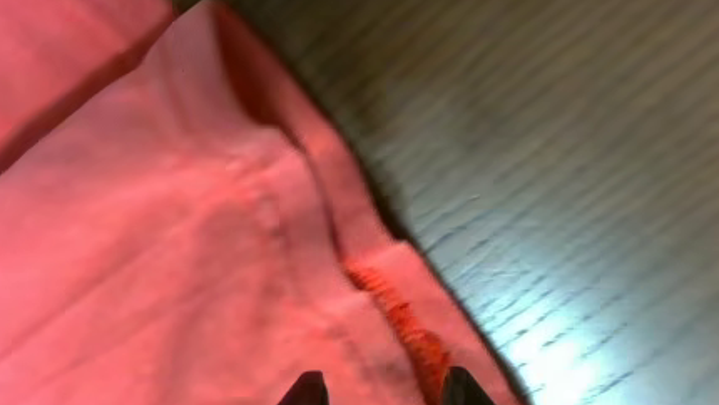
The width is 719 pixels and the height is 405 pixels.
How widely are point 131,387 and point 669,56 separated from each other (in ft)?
0.558

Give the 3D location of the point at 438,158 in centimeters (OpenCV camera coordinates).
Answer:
(2.0, -1.1, 13.4)

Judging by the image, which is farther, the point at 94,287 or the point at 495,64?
the point at 94,287

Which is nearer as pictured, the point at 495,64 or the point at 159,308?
the point at 495,64

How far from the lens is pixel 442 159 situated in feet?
0.441

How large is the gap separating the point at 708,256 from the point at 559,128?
0.053m

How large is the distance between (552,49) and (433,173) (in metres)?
0.040

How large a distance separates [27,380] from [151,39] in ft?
0.367

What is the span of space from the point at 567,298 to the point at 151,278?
11.3 cm

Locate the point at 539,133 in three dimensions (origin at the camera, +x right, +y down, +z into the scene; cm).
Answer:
(4.4, -1.7, 13.0)

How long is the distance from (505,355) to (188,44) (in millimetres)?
115

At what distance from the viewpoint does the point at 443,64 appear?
12.7 cm

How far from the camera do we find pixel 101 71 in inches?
5.29

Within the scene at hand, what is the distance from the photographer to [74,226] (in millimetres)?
149

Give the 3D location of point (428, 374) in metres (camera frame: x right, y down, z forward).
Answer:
(0.020, 0.049, 0.154)

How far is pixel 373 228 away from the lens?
0.139 m

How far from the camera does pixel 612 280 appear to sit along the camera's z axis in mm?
140

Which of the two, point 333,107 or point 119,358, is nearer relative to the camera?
point 333,107

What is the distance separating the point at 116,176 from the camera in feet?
0.467

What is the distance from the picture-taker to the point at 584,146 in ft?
0.425

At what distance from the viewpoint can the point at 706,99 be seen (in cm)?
12.3
